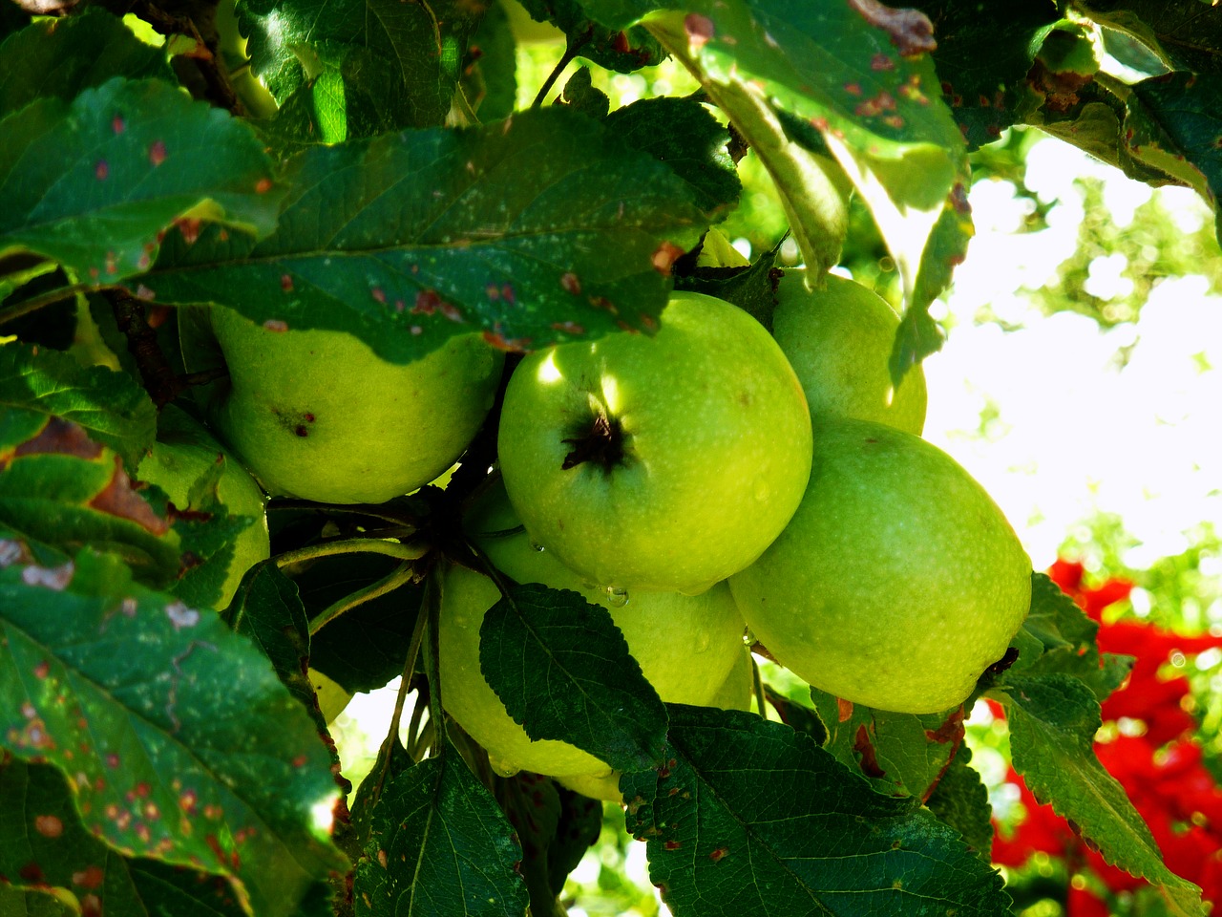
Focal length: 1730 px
Q1. In this image, which is closer: the leaf with brown spots at 454,239 or the twig at 353,549?
A1. the leaf with brown spots

Q2. how far away is the apple cluster from the camera in this shot
(in millimetres)
A2. 356 millimetres

Q3. Which sits closer to the camera, the green apple at 336,405 or point 540,192, in this frame?
A3. point 540,192

Q4. Give me the range from the camera to point 114,156. (in millimetres)
A4. 301 millimetres

Q5. The green apple at 336,405 to the leaf with brown spots at 454,239, how far (millimetres)?
A5. 67 millimetres

Q6. Find the distance between the apple cluster at 654,497 and the twig at 353,549. (in millimetres)
A6. 85 millimetres

Q7. Depth reading at point 280,738 (millimetres)?
A7. 286 millimetres

Q8. Estimate how far point 15,714 lies from point 540,192 in the physical scene. (in millimetres)
A8. 132 millimetres

